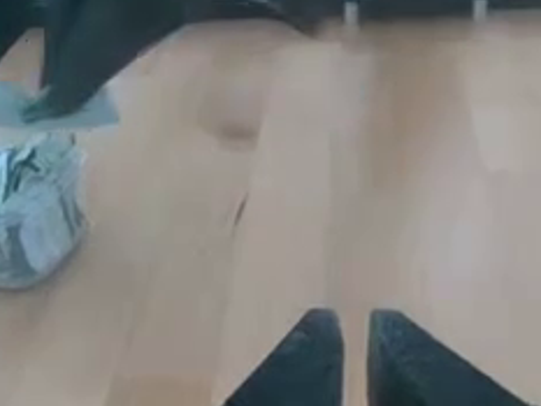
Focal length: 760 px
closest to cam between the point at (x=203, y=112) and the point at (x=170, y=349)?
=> point at (x=170, y=349)
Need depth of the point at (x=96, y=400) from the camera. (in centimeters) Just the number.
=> 32.9
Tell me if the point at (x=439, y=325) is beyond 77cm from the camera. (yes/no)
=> No
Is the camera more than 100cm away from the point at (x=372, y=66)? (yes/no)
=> No
